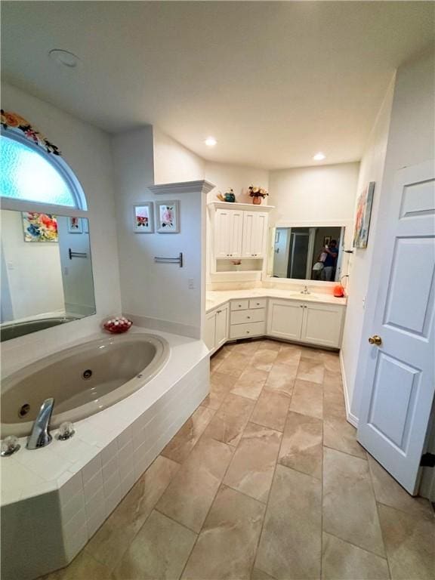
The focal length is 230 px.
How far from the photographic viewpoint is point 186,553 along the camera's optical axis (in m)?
1.18

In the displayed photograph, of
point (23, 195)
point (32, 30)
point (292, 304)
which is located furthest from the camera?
point (292, 304)

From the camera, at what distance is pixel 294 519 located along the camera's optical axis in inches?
52.3

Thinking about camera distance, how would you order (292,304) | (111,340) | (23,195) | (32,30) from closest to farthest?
(32,30)
(23,195)
(111,340)
(292,304)

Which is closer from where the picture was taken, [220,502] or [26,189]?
[220,502]

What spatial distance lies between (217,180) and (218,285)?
1.65m

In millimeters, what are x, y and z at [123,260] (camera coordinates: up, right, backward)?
(360, -1166, -2824)

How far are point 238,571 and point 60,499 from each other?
3.04 ft

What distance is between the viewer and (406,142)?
4.97 ft

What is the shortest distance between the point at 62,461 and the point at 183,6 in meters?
2.38

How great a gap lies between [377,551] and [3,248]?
3.10 m

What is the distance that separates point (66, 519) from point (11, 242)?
6.30 feet

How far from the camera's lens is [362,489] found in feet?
4.93

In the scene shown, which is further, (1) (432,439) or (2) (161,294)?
(2) (161,294)

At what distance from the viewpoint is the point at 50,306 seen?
2.19 m

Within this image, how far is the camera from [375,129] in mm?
2141

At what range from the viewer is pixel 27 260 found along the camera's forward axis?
78.5 inches

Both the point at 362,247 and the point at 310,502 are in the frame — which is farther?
the point at 362,247

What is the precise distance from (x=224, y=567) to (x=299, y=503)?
0.56 m

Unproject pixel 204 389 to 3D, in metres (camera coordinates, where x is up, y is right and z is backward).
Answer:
(-1.01, -0.13, -2.31)

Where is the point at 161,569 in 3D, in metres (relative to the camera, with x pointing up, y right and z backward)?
(-1.37, -0.28, -1.12)

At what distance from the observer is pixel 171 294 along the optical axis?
2.66 m

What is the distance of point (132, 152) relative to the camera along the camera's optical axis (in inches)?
98.3
